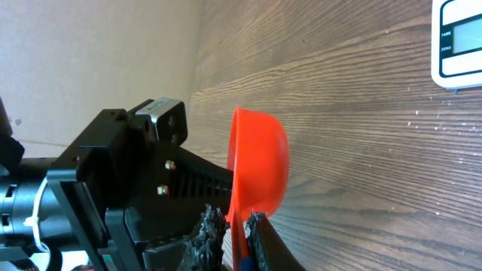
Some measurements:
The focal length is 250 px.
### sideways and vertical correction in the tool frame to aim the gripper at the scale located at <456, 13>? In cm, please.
right: 15.3, then up: 7.7

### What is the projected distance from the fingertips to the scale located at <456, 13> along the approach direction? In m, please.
0.122

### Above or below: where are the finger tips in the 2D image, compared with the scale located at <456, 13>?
below

